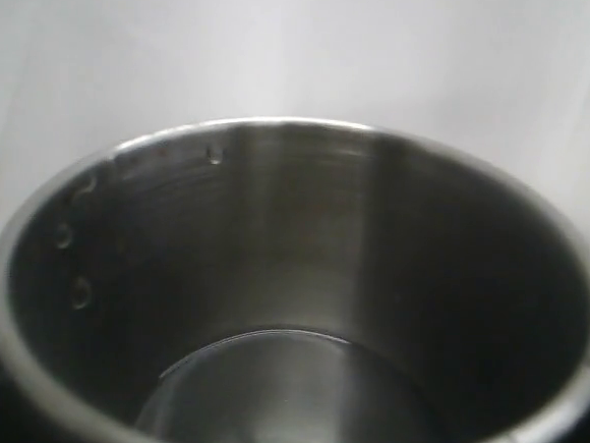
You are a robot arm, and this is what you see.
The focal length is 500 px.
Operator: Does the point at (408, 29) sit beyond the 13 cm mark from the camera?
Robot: yes
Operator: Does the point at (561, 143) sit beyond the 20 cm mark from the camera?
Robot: yes
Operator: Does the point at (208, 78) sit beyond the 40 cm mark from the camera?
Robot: no
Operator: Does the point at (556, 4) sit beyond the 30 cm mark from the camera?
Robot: no
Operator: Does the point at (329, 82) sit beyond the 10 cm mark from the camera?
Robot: yes
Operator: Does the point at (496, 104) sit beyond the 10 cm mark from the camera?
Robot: yes
